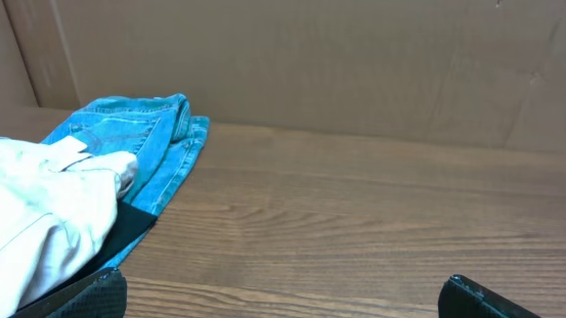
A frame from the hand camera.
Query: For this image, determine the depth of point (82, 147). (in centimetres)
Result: 43.0 cm
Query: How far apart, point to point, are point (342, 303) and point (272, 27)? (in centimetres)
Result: 43.4 cm
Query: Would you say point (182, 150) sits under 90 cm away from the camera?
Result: Yep
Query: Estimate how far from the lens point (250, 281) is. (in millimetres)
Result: 303 mm
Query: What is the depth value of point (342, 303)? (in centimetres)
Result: 28.9 cm
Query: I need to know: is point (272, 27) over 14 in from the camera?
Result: Yep
